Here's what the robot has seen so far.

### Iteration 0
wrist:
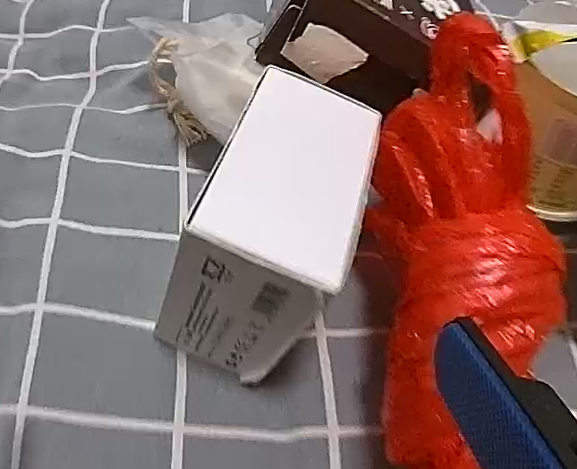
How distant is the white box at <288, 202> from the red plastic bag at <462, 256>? approximately 5.0 centimetres
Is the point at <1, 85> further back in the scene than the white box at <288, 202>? yes
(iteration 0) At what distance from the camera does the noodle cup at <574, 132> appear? approximately 19.1 centimetres

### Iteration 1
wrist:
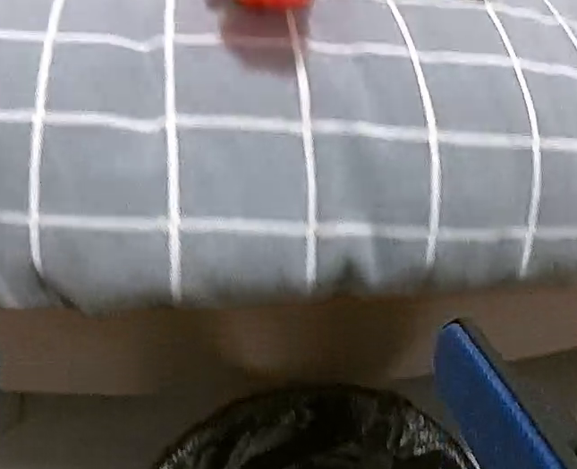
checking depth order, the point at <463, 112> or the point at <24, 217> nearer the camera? the point at <24, 217>

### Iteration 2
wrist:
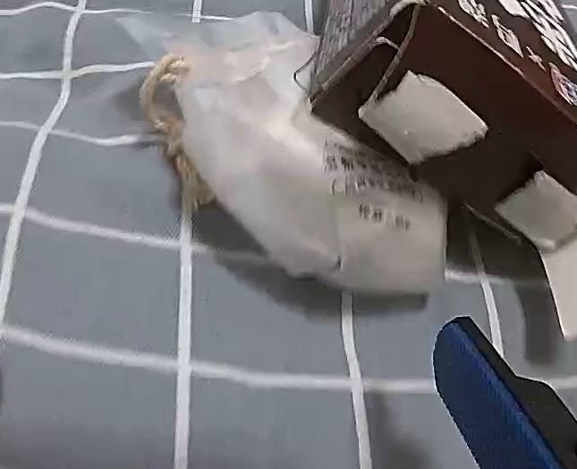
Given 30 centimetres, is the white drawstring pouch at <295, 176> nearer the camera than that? yes
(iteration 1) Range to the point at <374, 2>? approximately 22.7 centimetres
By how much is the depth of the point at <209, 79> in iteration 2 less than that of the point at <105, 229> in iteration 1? 4.2 centimetres

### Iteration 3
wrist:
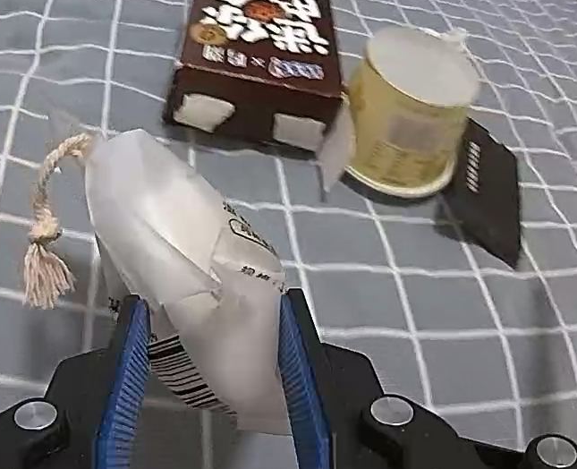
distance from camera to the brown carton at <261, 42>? approximately 29.3 centimetres
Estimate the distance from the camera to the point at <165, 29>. approximately 35.4 centimetres

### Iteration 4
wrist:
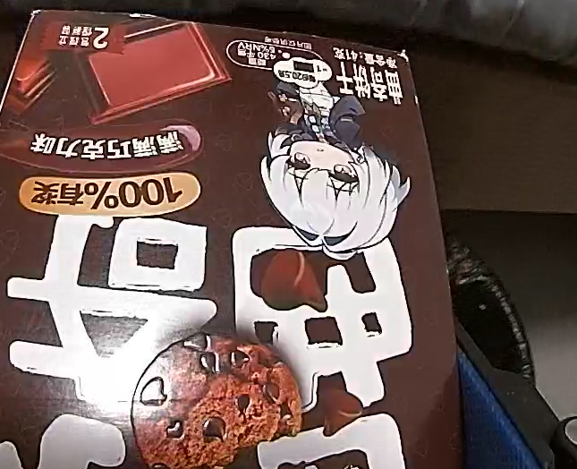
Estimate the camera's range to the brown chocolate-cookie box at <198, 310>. approximately 8.9 centimetres
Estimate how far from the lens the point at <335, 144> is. approximately 11.2 centimetres
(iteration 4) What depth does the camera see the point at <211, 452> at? approximately 8.0 centimetres
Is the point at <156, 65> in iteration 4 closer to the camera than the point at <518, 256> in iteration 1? yes
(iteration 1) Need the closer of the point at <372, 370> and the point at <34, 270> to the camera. the point at <34, 270>
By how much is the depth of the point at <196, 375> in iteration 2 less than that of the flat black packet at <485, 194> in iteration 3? 18.3 centimetres
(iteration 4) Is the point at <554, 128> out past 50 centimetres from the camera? no
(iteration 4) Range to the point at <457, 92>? approximately 21.8 centimetres
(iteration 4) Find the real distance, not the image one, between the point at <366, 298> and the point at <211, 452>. approximately 3.8 centimetres
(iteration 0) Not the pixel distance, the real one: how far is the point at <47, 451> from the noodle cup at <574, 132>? approximately 21.5 centimetres
